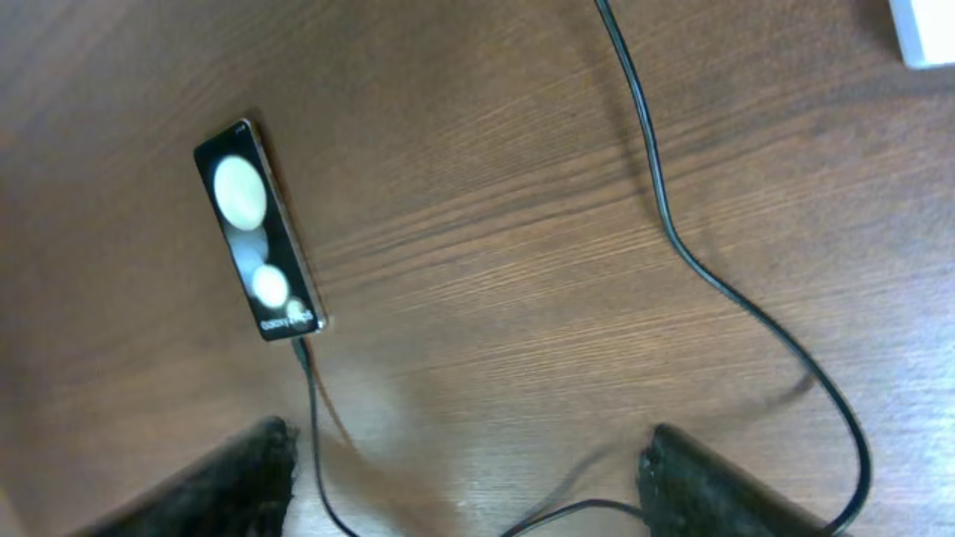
[request] To set a sponge in the opposite half of the image from the phone, should the robot put it in the right or left half?
[reply] right
[request] If I push the phone from its right side, will it move away from the centre or toward the centre of the photo?
[reply] away from the centre
[request] Would pushing the white plug toward the gripper mean moving it leftward in the camera's view?
[reply] yes
[request] If the centre marker had to be moved to sit on the white plug, should the marker go left or right?
[reply] right
[request] If a depth cutoff kept only the closer of the phone and the white plug, would the phone be kept?
[reply] no
